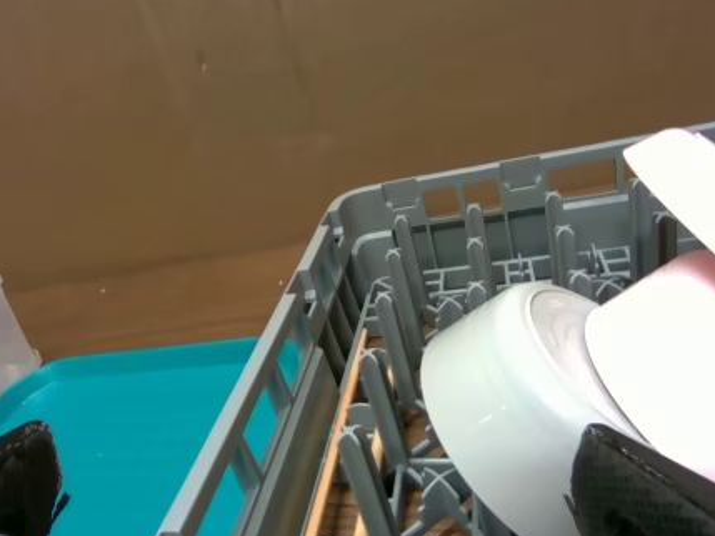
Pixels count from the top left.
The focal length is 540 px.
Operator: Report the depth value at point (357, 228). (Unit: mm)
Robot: Point (357, 228) sits about 454mm away.
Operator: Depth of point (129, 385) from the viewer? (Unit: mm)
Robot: About 464mm.
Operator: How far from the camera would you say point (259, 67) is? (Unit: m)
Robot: Looks like 0.558m.
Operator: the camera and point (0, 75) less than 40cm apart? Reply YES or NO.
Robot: NO.
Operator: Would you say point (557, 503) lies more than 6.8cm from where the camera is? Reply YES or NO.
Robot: YES.
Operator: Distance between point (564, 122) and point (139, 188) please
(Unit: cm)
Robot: Straight line: 49.0cm.
